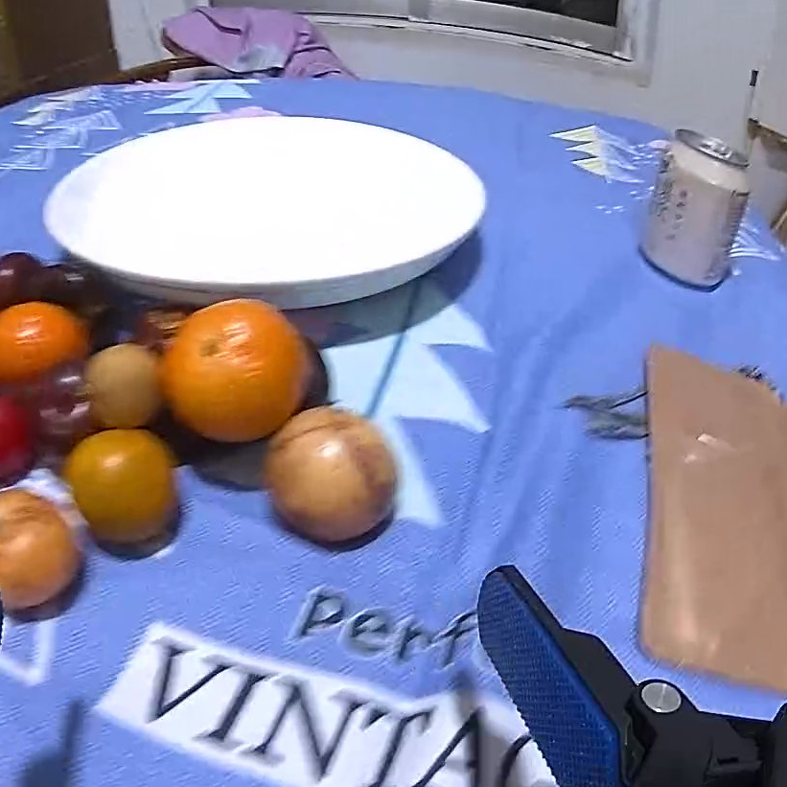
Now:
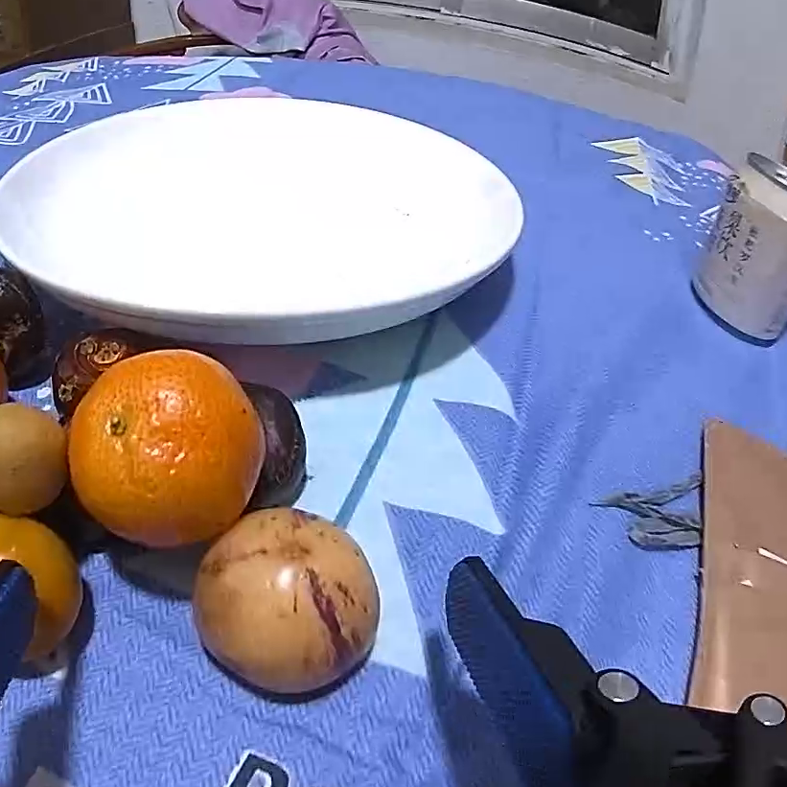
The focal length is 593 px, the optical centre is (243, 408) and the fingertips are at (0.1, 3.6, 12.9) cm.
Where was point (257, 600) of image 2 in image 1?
[315, 460]
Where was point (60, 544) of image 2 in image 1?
[164, 445]
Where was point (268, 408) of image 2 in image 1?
[304, 346]
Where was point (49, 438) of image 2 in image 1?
[149, 368]
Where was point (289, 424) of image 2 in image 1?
[318, 362]
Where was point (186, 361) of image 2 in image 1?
[250, 305]
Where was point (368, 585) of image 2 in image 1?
[392, 455]
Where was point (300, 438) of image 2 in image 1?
[327, 368]
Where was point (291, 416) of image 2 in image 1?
[318, 358]
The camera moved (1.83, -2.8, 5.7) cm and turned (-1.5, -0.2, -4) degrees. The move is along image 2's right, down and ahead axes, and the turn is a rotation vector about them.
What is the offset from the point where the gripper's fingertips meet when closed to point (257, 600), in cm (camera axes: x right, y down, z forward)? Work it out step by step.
Same point in image 1: (315, 460)
Lens distortion: small
Without the rotation = (315, 460) rotated by (1.5, 0.2, 4) degrees = (314, 449)
Disparity in y = 449 − 600 = -151 px
Pixels from centre = 449 − 408 = 41 px
Depth = (focal length × move down − pixels from centre × move ahead) ÷ disparity = (593 × (-2.8) − 41 × 5.7) ÷ (-151) = (-1660.4 − 233.7) ÷ (-151) = -1894.1 ÷ (-151) = 12.5 cm
Right of the camera ≈ 0.3 cm
Down from the camera ≈ 4.2 cm
Offset = (right, down, depth) − fingertips = (0.3, 4.2, 12.5) − (0.1, 3.6, 12.9) = (0.2, 0.6, -0.4) cm
Between the fingers? yes
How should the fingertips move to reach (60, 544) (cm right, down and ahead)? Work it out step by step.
Same point in image 1: (164, 445)
Lens distortion: small
Without the rotation = (164, 445) rotated by (1.5, 0.2, 4) degrees = (164, 424)
Disparity in y = 424 − 544 = -120 px
Pixels from centre = 424 − 408 = 16 px
Depth = (focal length × move down − pixels from centre × move ahead) ÷ disparity = (593 × (-2.8) − 16 × 5.7) ÷ (-120) = (-1660.4 − 91.2) ÷ (-120) = -1751.6 ÷ (-120) = 14.6 cm
Right of the camera ≈ -4.7 cm
Down from the camera ≈ 3.6 cm
Offset = (right, down, depth) − fingertips = (-4.7, 3.6, 14.6) − (0.1, 3.6, 12.9) = (-4.8, 0.0, 1.7) cm
Between the fingers? no
